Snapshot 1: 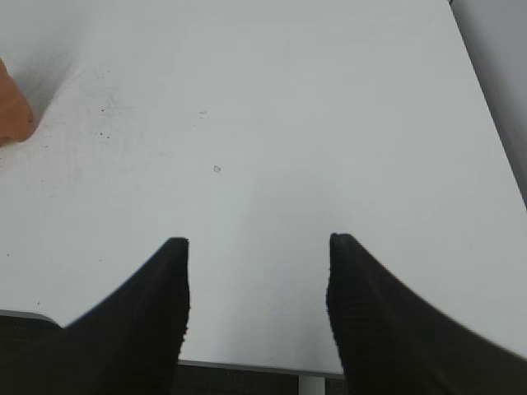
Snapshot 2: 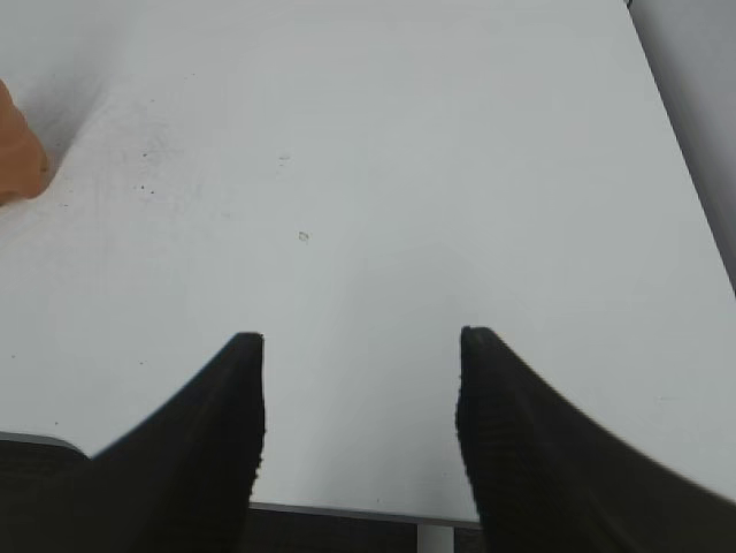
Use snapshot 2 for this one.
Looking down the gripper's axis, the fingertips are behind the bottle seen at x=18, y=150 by 0.306 metres.
